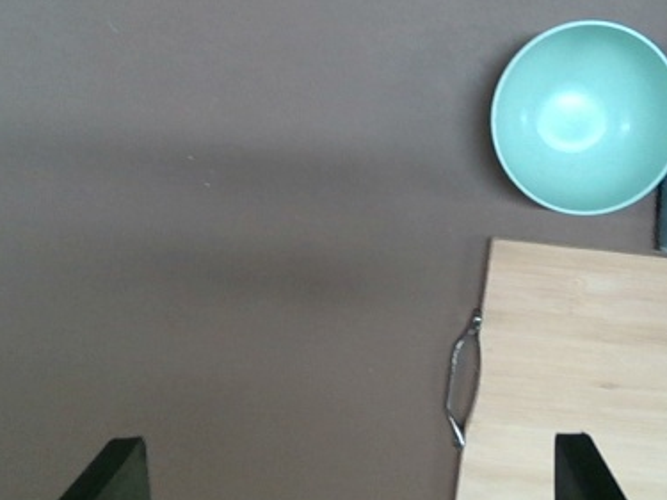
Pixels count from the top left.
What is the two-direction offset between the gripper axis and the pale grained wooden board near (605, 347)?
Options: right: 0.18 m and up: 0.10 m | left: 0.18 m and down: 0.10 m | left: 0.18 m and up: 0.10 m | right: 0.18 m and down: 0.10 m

right: 0.18 m and down: 0.10 m

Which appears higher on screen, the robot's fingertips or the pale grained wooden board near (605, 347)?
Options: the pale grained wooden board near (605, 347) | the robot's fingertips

the pale grained wooden board near (605, 347)

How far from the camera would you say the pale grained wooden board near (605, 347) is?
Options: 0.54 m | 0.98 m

0.54 m

